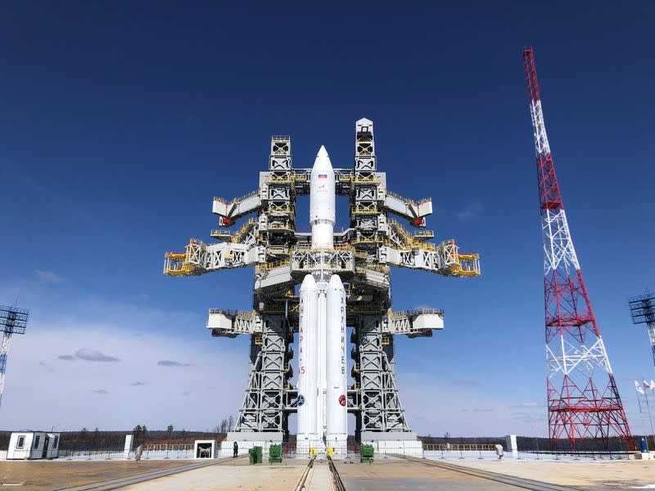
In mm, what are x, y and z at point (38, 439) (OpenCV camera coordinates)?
(-25284, 17035, 43250)

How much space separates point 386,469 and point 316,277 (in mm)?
23218

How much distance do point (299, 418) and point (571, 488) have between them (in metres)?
28.0

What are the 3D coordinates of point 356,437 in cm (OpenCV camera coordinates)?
(375, 2477, 6369)

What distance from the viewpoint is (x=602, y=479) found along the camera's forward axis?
24859mm

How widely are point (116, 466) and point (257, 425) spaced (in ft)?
81.2

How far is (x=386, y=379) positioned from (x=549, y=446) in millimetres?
21361

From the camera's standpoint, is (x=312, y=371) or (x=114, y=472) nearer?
(x=114, y=472)

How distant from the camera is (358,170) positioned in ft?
210

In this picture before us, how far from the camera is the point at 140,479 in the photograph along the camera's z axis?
77.8 feet

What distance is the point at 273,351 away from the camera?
5975cm

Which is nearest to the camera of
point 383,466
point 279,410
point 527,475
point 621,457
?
point 527,475

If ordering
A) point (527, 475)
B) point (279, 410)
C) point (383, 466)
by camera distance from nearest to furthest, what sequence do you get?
1. point (527, 475)
2. point (383, 466)
3. point (279, 410)

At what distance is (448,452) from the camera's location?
51.2 metres

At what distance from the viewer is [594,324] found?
201 ft

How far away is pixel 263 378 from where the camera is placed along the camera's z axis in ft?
194

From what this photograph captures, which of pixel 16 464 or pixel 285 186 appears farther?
pixel 285 186

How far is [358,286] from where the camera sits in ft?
187

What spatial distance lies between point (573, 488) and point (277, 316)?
4401 centimetres

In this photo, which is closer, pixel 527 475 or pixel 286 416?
pixel 527 475

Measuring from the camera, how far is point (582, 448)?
58.2 m

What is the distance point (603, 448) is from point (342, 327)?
3453 centimetres

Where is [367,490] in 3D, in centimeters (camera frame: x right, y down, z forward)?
(160, 986, 1986)
